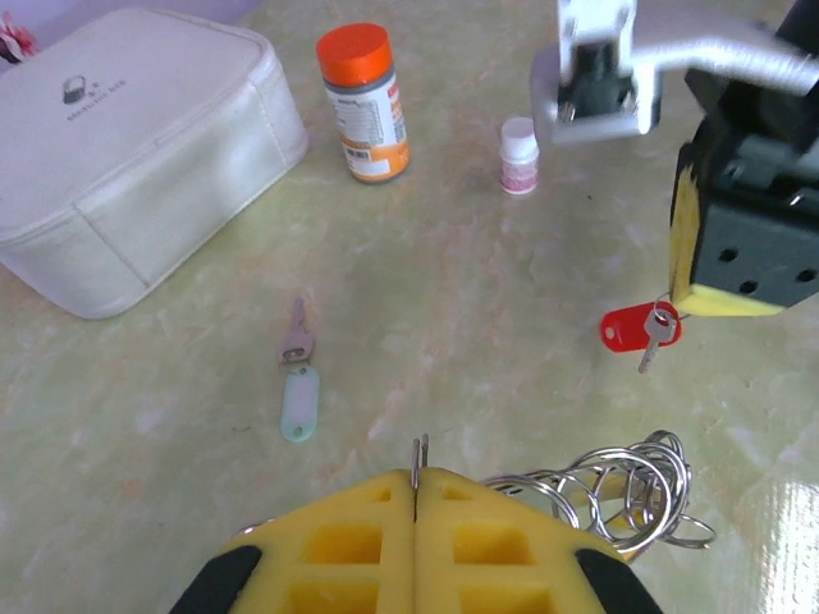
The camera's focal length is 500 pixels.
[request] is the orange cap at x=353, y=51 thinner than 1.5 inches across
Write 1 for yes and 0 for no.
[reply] 0
